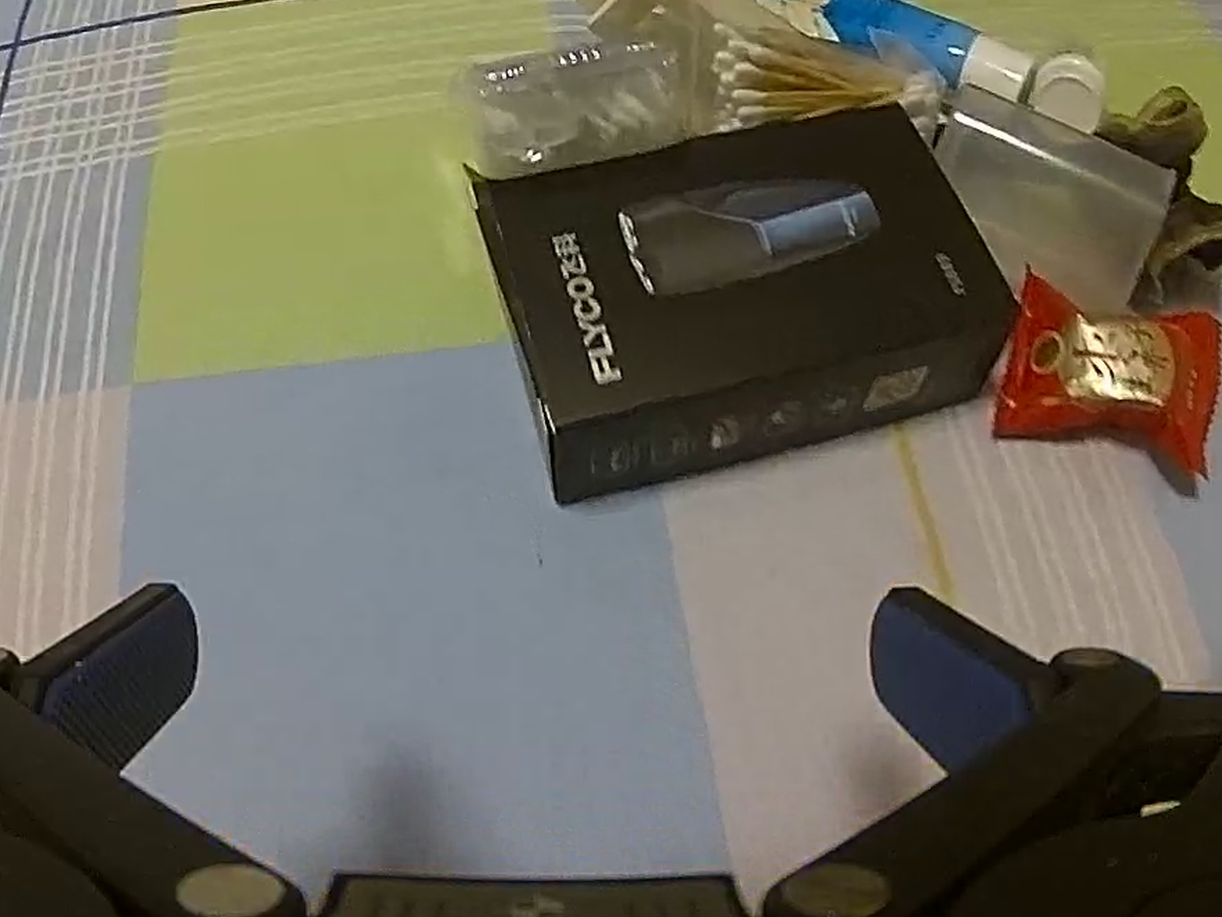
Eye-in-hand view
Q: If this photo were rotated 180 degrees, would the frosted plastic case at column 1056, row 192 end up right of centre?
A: no
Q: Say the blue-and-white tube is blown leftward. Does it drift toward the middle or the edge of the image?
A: the middle
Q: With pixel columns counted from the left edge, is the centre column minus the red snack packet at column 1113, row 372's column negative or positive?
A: negative
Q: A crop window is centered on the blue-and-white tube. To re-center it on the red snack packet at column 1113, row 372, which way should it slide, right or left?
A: right
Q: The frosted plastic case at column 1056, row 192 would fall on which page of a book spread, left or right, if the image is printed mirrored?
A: left
